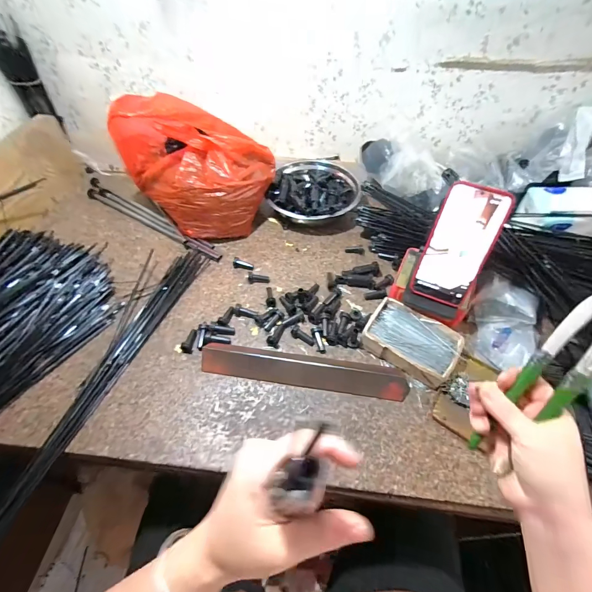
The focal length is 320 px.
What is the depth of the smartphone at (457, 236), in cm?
44.5
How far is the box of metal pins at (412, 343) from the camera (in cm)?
48.0
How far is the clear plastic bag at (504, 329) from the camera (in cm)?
49.3
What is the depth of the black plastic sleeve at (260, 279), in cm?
58.0
